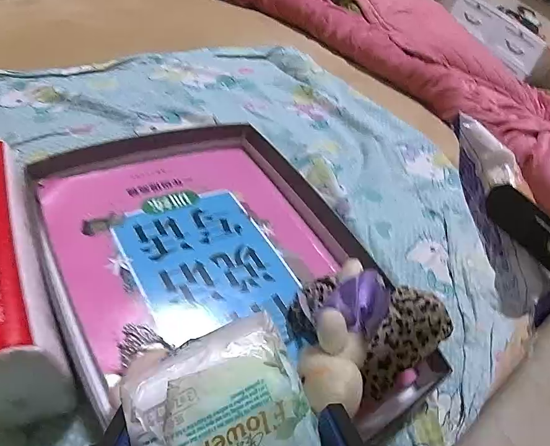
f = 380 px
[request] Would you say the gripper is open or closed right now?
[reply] Closed around a packet
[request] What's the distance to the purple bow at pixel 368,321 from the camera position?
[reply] about 8.4 inches
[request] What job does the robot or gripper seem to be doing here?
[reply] It seems to be moving a soft plastic packet into or out of a tray.
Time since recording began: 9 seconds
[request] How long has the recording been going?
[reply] The recording has been going for 9 seconds.
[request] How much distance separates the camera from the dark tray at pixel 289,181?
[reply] about 14.2 inches
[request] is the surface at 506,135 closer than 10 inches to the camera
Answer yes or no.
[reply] no
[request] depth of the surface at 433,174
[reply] about 19.4 inches
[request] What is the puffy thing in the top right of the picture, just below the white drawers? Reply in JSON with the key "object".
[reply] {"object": "pink quilt"}
